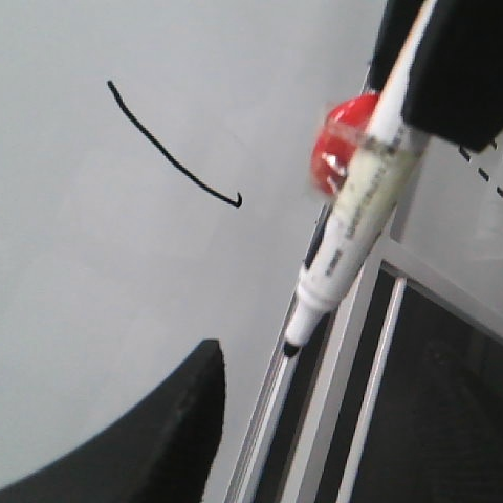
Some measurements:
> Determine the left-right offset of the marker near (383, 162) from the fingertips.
right 0.6 inches
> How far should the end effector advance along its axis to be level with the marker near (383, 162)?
0.7 inches
